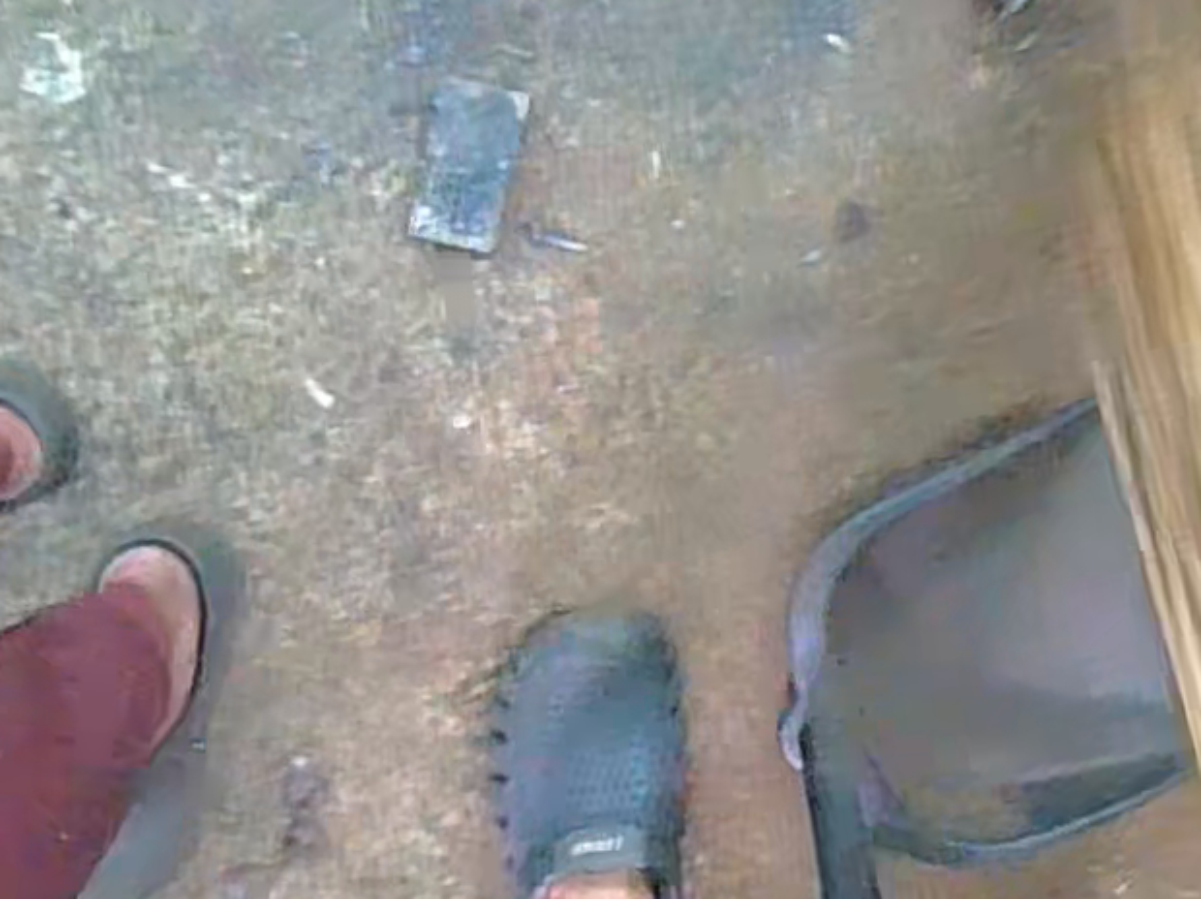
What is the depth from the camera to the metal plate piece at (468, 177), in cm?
78.0
